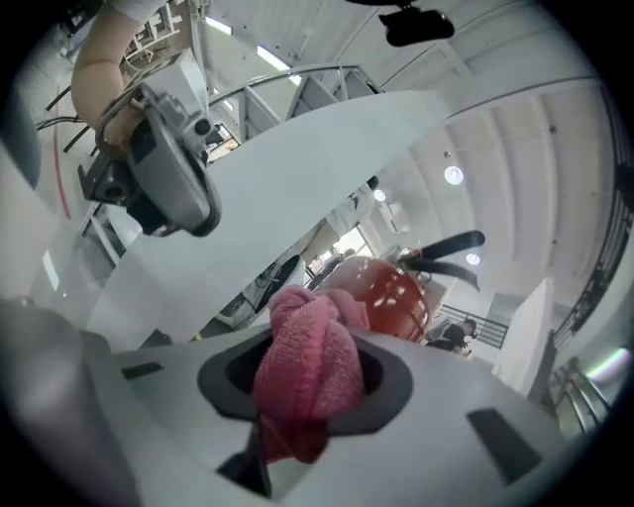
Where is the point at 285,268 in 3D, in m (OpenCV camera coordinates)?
(-0.112, 0.068, 0.620)

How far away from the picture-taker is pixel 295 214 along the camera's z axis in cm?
38.9

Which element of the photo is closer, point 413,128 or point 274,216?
point 274,216

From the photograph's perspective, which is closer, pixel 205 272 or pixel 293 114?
pixel 205 272

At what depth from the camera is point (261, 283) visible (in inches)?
22.10

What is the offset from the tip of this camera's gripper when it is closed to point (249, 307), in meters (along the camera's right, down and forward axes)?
(-0.230, 0.152, 0.412)

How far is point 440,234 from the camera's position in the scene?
5000mm

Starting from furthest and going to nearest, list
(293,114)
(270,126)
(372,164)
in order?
(293,114) > (270,126) > (372,164)

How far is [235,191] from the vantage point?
1.053 feet

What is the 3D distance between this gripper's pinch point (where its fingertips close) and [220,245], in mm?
315

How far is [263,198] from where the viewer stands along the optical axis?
35.0cm

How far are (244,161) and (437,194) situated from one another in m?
6.195

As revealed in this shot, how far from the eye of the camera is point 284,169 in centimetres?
35.8

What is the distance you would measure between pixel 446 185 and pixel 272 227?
5951 millimetres

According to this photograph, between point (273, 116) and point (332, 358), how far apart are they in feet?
2.819

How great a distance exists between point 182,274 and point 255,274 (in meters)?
0.182

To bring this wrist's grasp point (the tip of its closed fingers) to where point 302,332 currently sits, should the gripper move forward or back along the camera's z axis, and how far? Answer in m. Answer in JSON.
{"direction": "back", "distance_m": 0.038}

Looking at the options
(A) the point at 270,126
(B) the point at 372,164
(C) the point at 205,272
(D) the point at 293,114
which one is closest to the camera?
(C) the point at 205,272

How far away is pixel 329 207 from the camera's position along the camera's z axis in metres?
0.422

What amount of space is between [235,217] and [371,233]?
7.488 metres

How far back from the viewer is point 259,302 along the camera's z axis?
0.539m

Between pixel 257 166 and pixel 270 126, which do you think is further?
pixel 270 126

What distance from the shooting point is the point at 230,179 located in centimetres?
31.1

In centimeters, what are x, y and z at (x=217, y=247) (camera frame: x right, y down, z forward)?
(-22.8, -1.4, 32.4)

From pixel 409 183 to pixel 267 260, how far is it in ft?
20.521

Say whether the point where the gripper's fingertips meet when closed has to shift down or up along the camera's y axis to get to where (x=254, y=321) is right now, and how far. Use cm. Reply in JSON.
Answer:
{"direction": "down", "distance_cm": 21.2}

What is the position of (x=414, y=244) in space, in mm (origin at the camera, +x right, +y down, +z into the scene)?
(4888, -417, 6351)
